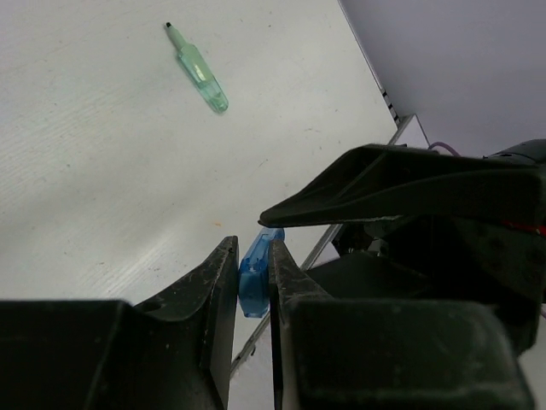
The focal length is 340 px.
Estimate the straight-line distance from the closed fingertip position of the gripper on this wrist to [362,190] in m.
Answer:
0.07

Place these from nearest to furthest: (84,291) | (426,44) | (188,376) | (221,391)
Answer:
(188,376) → (221,391) → (84,291) → (426,44)

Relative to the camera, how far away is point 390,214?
0.514 feet

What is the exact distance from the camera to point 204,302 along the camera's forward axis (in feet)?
0.26

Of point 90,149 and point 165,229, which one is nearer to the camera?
point 90,149

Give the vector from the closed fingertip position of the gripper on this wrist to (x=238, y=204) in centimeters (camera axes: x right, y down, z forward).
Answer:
(-3.1, -2.1, 28.8)

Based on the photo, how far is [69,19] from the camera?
12.82 inches

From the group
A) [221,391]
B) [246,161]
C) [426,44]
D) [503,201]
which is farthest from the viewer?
[426,44]

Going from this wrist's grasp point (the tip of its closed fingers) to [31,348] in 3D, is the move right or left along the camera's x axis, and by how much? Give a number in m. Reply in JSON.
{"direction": "left", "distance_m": 0.017}

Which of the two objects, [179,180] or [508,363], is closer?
[508,363]

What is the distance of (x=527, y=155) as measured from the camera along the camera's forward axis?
7.80 inches

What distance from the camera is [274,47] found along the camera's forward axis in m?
0.49

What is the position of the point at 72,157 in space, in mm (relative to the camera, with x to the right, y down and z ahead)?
(-187, -49, 321)

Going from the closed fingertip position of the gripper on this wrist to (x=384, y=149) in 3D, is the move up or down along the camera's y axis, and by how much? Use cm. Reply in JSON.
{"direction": "up", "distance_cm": 4.9}

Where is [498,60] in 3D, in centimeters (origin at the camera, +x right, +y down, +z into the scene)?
(40.1, -25.6, 57.3)

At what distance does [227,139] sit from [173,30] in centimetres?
13.9

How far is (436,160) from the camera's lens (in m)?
0.16

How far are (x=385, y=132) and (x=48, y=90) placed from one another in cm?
56.8

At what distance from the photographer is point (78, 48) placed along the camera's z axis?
1.080 ft

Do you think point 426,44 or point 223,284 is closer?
point 223,284

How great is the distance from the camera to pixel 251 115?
1.507 ft

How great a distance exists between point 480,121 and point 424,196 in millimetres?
639

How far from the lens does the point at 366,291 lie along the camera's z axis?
0.582ft

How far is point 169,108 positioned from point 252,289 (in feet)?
1.02

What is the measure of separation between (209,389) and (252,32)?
0.49 m

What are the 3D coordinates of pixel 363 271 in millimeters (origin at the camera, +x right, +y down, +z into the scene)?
(57, 37, 196)

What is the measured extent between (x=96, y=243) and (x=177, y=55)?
234mm
